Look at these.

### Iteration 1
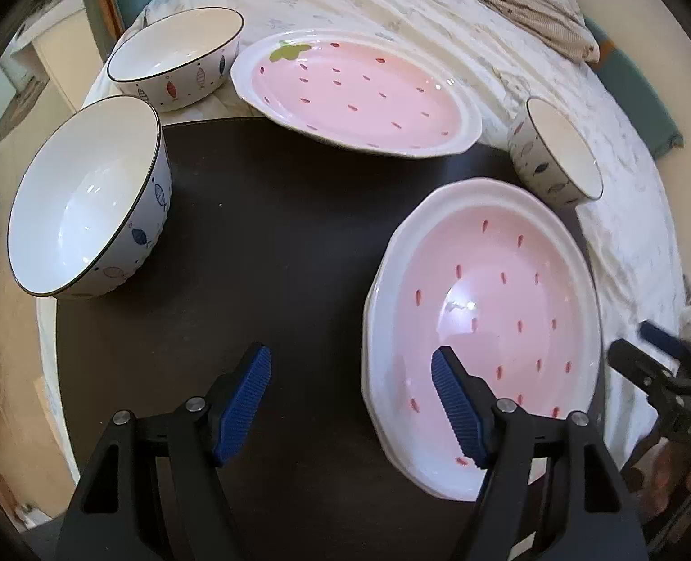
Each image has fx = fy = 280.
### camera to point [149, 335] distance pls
Roughly 12.7 cm

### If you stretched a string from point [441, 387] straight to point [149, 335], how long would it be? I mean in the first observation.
Roughly 15.2 cm


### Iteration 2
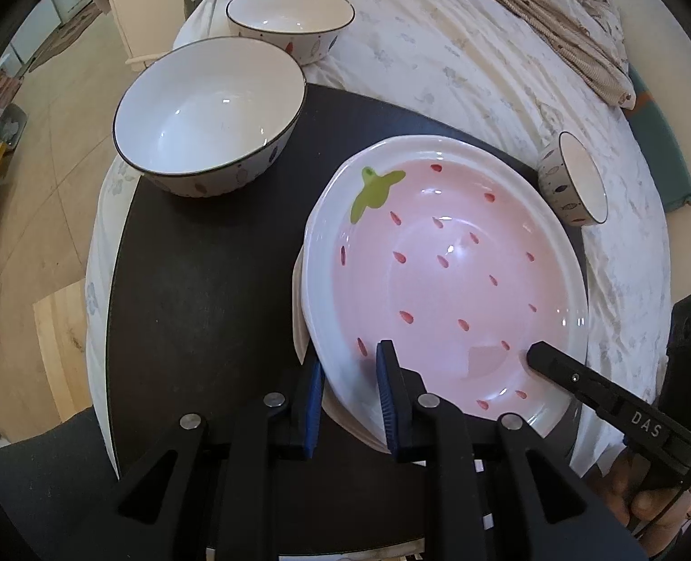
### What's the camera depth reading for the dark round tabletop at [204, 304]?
Roughly 15.6 cm


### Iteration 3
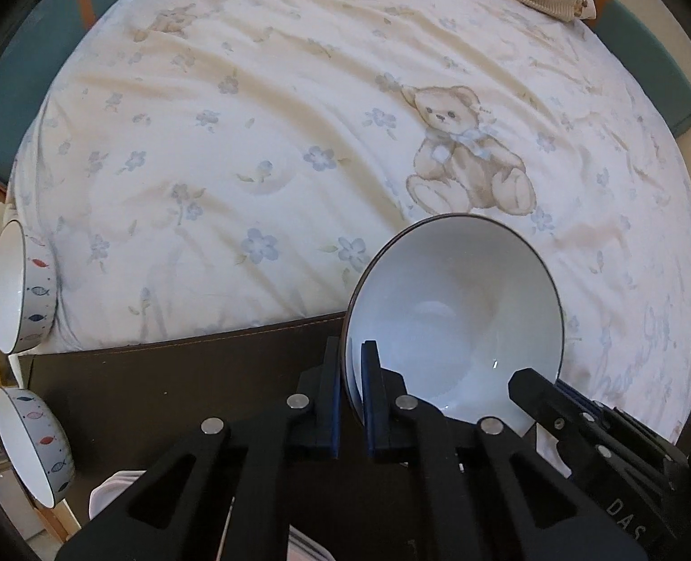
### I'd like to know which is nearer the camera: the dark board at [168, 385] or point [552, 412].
Point [552, 412]

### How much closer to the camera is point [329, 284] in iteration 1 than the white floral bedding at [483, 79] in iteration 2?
11.2 cm


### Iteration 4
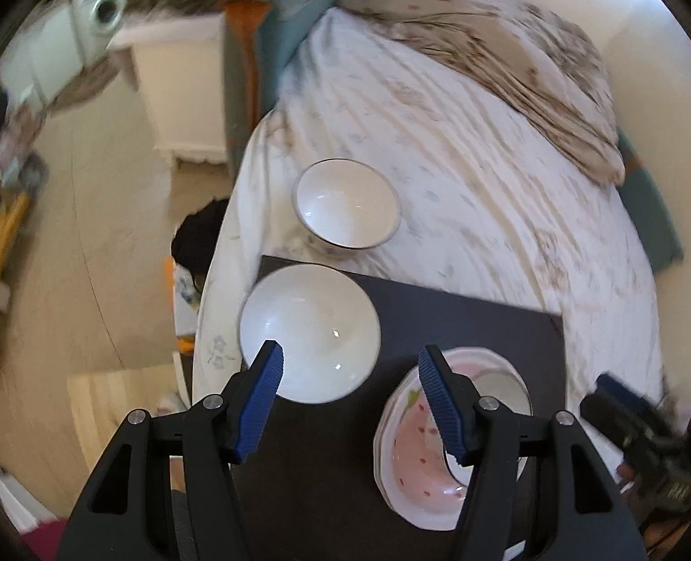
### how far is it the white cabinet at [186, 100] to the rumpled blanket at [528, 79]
Roughly 106.1 cm

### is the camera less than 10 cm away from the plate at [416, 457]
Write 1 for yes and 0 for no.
0

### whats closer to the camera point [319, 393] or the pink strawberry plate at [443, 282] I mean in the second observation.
Point [319, 393]


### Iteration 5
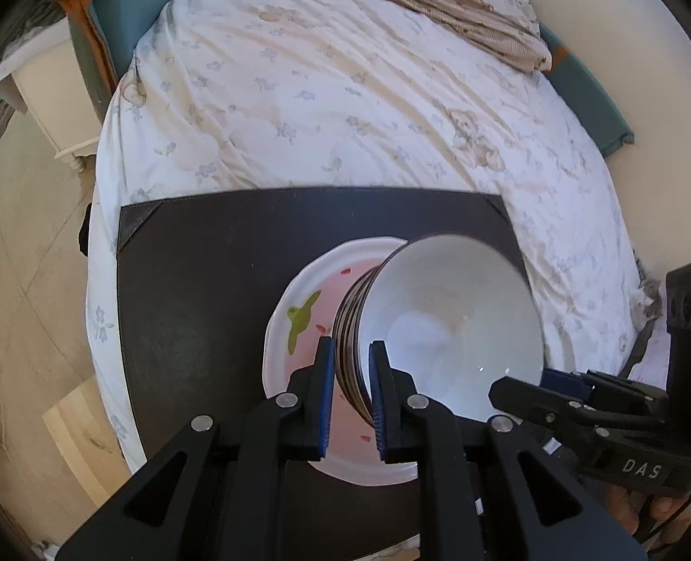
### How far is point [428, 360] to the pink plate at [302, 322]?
Roughly 9.3 cm

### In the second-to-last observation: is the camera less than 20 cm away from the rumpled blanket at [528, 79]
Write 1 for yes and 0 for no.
0

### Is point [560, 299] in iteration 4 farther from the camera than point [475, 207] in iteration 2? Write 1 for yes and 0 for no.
1

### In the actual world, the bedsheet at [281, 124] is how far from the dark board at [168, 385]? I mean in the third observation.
Roughly 19.9 cm

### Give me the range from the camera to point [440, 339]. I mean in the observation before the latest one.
Roughly 30.8 cm

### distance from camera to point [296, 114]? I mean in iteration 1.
Roughly 17.5 cm

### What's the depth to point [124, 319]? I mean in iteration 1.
Roughly 12.5 cm

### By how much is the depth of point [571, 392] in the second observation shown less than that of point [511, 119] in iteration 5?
32.3 cm

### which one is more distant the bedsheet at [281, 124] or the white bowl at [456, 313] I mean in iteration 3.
The bedsheet

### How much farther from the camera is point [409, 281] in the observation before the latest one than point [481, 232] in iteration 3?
20.5 cm

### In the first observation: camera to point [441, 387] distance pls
Roughly 9.8 cm

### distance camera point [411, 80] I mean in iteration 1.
Roughly 21.8 cm

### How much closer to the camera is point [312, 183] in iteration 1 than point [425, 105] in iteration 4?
30.7 cm

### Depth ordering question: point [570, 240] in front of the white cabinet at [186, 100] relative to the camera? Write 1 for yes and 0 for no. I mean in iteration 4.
1

